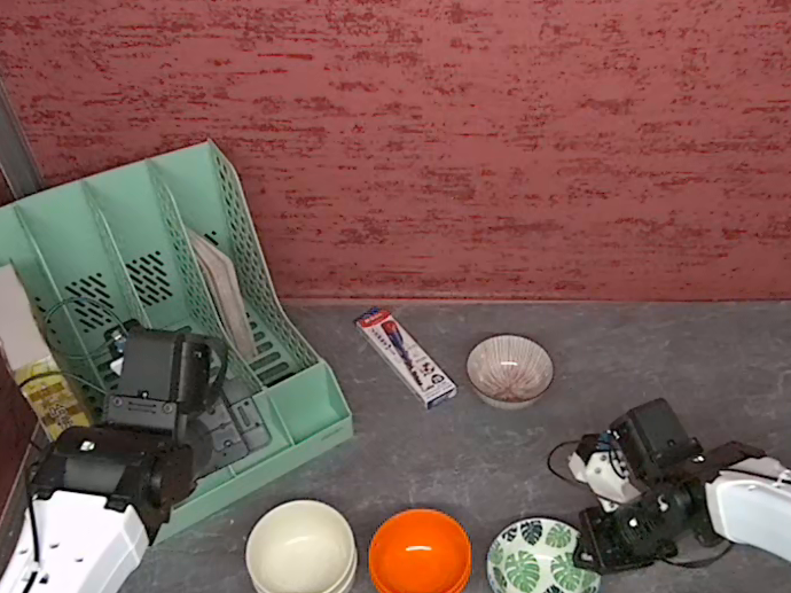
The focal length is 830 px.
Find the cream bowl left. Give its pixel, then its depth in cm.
(303, 553), 92.7 cm
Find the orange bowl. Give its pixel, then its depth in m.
(419, 561), 0.928 m
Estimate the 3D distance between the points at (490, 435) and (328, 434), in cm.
21.0
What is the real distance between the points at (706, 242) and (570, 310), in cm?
21.5
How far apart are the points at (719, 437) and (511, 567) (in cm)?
34.9
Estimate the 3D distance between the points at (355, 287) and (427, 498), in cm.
38.7
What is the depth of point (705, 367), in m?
1.171
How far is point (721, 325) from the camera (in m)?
1.230
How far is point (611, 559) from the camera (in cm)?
83.0
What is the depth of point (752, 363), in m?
1.171
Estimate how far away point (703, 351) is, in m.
1.184
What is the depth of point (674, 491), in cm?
70.8
